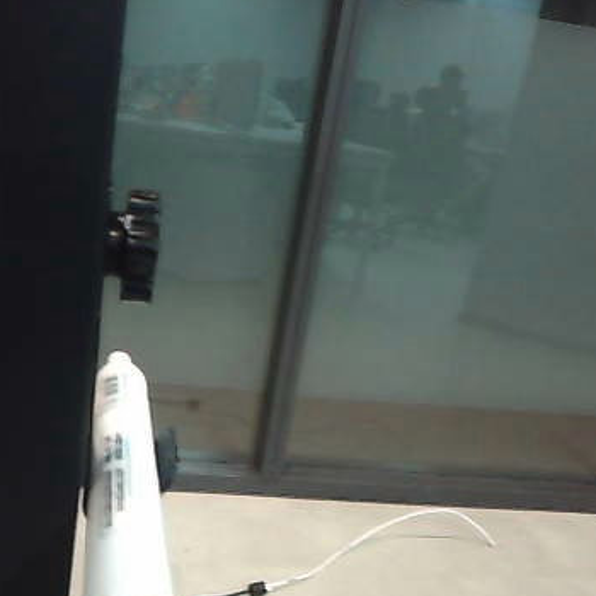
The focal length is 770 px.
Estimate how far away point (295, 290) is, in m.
1.736
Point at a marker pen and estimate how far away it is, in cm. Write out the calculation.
Position in the image: (123, 544)
Opposite edges: (85, 533), (164, 533)
Apparent size = 164 - 85 = 79 px
Actual size ≈ 1.4 cm
Depth = focal length × actual size / apparent size = 770 × 1.4 / 79 = 13.6 cm
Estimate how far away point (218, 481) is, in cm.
192.0
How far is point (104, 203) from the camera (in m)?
0.135
